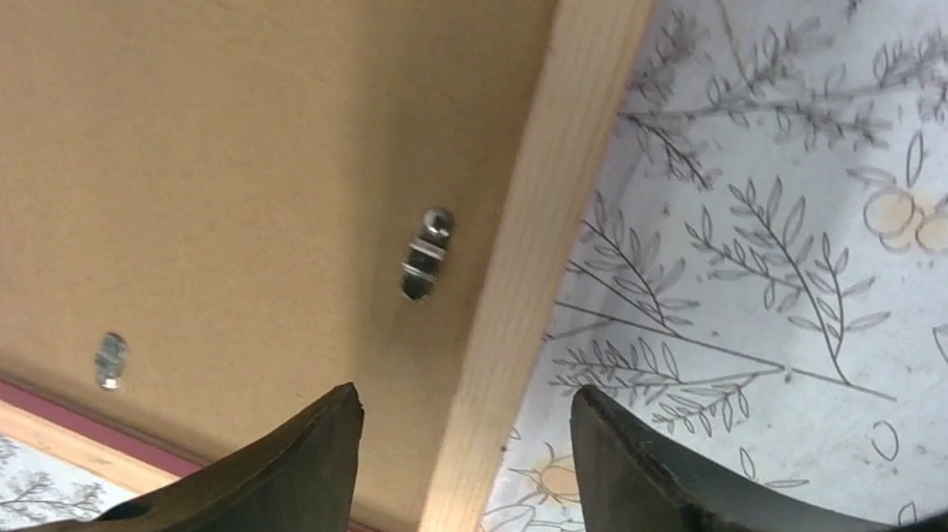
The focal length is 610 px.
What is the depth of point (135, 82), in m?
0.149
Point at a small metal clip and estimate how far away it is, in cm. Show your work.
Pixel: (429, 245)
Edges: (411, 299), (439, 209)
Apparent size = √((439 - 411)² + (299 - 209)²) = 94 px
True size ≈ 2.4 cm
Distance from the camera = focal length × true size / apparent size = 610 × 2.4 / 94 = 15.6 cm
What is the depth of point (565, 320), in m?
0.151
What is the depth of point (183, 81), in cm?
14.5
